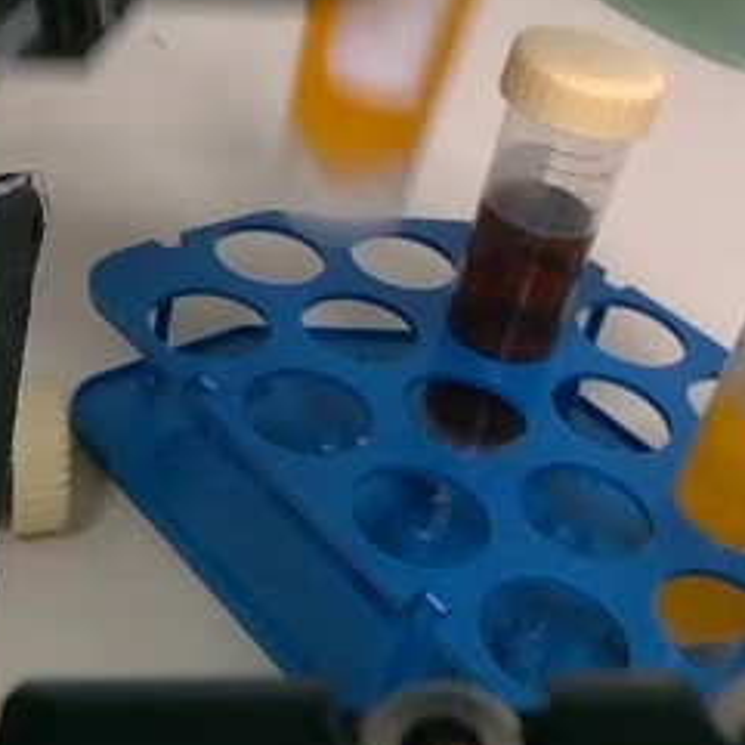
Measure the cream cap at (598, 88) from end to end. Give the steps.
Real span ~ 3.2 cm
Edges: (507, 56), (655, 109)
Apparent span = sqrt((655 - 507)**2 + (109 - 56)**2) = 157 px
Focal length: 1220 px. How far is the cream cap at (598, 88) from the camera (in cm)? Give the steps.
Depth = focal length * real span / apparent span = 1220 * 3.2 / 157 = 24.9 cm
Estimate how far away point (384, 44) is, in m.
0.234
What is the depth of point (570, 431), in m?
0.267
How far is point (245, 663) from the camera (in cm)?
25.1
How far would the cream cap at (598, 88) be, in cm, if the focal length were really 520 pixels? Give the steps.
Depth = focal length * real span / apparent span = 520 * 3.2 / 157 = 10.6 cm
